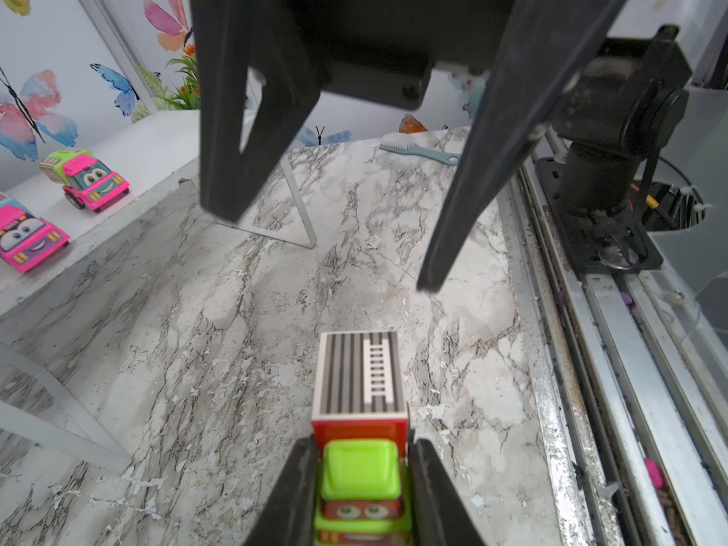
measured depth of the point at <320, 157> - 0.596 m
the point at <120, 147> depth (from camera) - 0.316 m
the small truck @ <359, 424> range from camera - 0.079 m
the point at <647, 224> depth (from camera) - 0.327 m
depth order the point at <646, 473> vs the point at <302, 303> - farther - the point at <302, 303>
